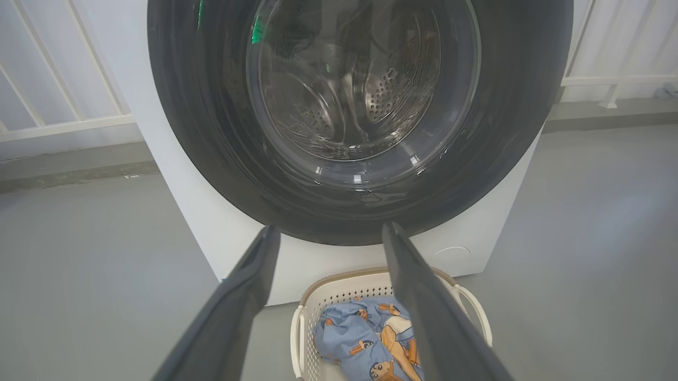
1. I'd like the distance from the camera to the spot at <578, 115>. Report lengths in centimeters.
About 122.8 cm from the camera.
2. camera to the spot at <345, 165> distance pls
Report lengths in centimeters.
43.6 cm, roughly.
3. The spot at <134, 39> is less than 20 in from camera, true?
Yes.
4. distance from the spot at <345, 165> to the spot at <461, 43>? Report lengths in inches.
The distance is about 9.1 in.
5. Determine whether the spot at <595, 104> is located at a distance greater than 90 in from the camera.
No.
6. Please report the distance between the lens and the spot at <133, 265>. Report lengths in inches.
Approximately 27.3 in.
